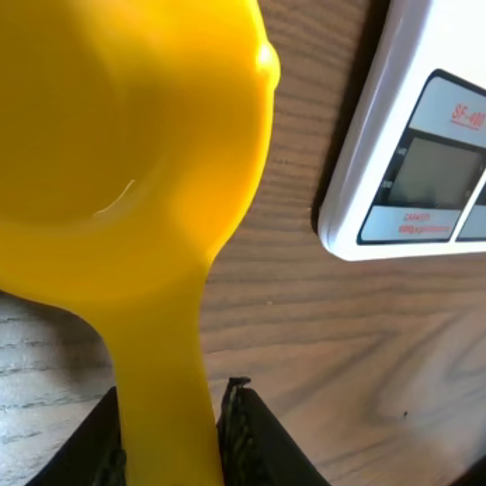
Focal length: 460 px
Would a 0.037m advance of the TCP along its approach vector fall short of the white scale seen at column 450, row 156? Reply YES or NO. YES.
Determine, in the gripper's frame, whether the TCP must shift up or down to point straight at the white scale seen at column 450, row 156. up
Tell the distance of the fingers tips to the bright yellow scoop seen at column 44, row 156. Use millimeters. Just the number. 59
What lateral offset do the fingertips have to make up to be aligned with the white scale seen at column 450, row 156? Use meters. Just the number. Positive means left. -0.090
